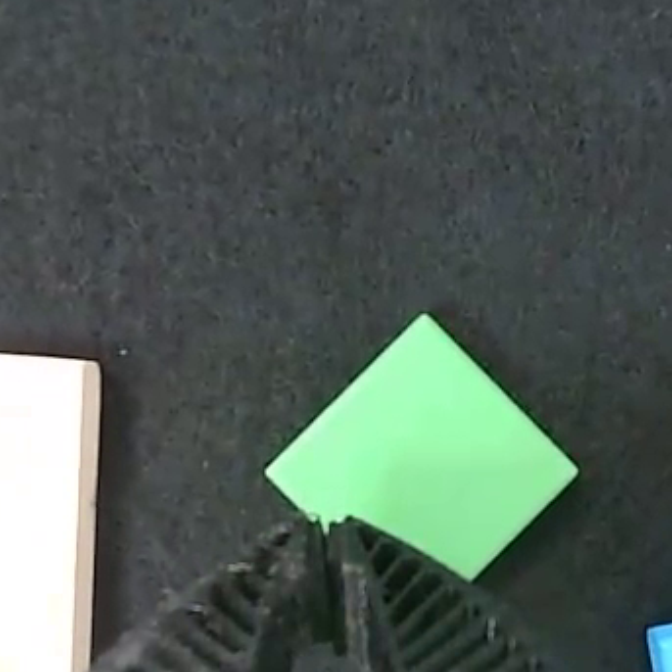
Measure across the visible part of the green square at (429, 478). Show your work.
Real size ≈ 3.5 cm
Edges: (343, 392), (502, 551)
Apparent size = √((502 - 343)² + (551 - 392)²) = 225 px
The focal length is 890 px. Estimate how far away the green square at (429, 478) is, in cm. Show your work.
Distance from the camera = focal length · real size / apparent size = 890 · 3.5 / 225 = 13.8 cm
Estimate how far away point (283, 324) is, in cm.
14.6
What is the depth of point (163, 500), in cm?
14.7
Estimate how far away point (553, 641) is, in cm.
14.9
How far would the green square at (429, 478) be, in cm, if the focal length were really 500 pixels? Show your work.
Distance from the camera = focal length · real size / apparent size = 500 · 3.5 / 225 = 7.8 cm
